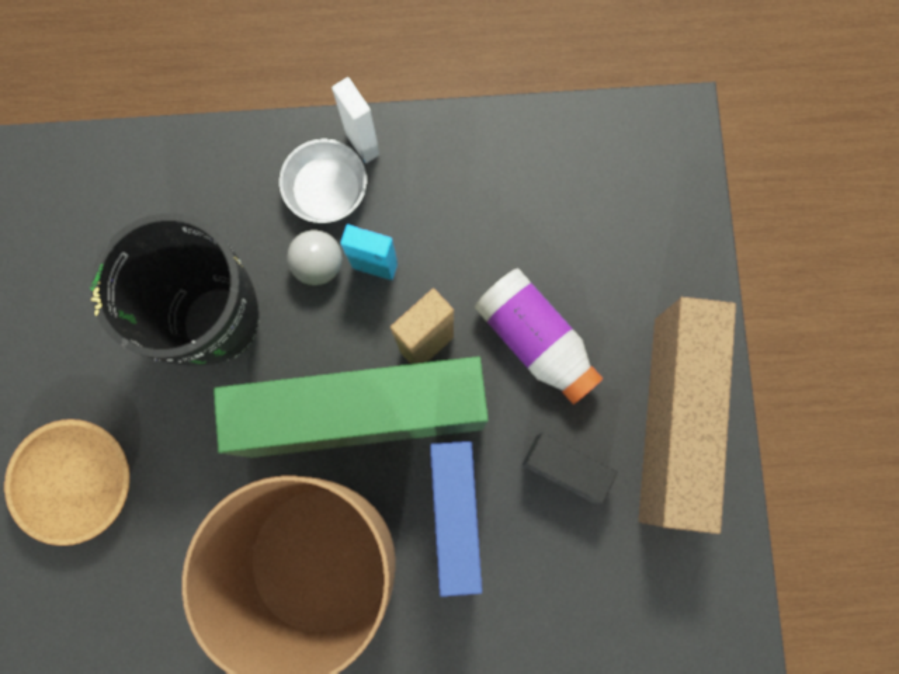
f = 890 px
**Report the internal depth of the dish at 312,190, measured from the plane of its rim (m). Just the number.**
0.019

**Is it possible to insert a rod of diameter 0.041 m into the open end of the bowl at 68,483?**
Yes

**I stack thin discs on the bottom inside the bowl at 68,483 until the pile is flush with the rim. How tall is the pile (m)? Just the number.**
0.024

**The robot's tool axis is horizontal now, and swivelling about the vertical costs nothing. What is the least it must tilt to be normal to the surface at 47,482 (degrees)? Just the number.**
61

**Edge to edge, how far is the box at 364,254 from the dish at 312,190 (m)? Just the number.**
0.025

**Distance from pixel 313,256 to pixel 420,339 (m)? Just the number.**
0.137

